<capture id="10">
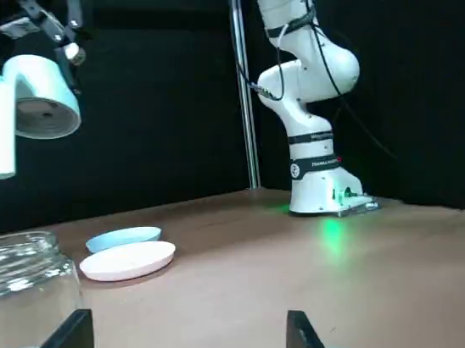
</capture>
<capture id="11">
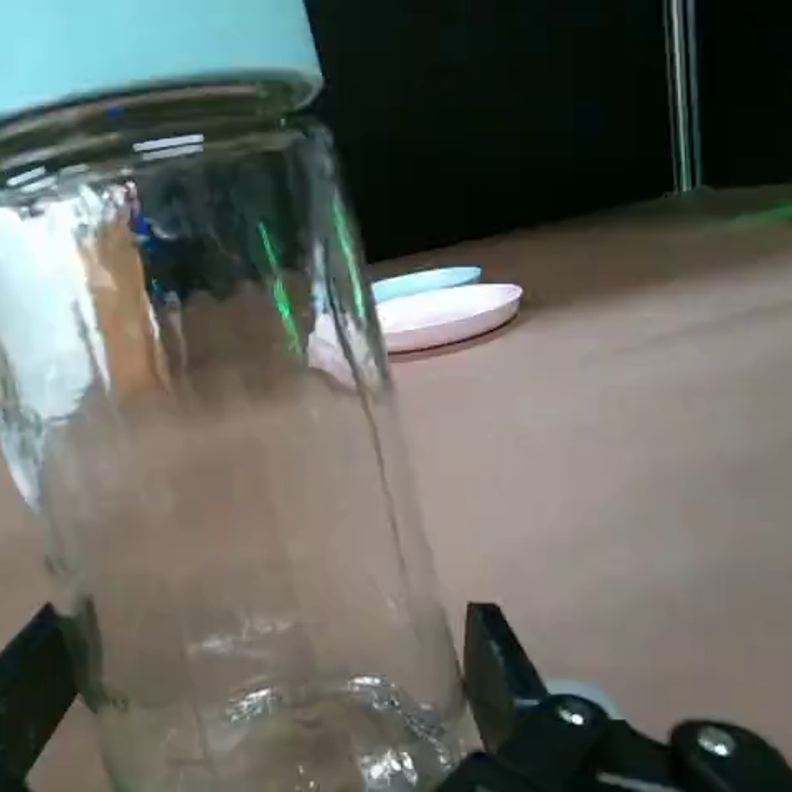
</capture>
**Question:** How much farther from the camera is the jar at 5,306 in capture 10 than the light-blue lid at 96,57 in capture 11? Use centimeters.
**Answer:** 6.9 cm.

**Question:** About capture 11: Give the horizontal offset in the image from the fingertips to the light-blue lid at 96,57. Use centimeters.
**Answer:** Left: 2.2 cm.

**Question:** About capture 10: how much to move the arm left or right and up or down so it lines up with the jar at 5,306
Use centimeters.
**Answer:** Left: 9.2 cm, then up: 0.2 cm.

